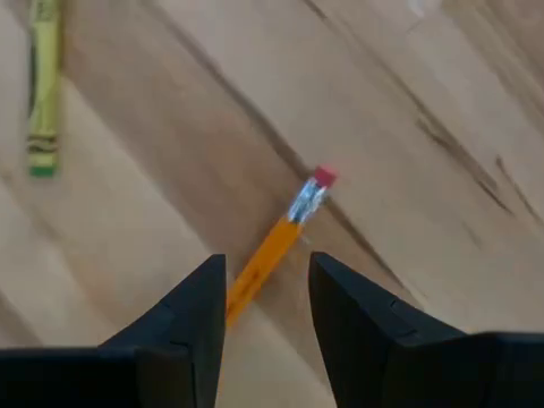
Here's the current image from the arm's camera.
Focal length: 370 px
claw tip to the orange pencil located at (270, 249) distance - 0.6 inches
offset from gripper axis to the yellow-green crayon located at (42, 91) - left 3.1 inches and up 1.9 inches
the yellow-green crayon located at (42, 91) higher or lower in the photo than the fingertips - higher
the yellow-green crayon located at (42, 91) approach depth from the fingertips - 1.6 inches
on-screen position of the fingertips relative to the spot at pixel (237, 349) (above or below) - above
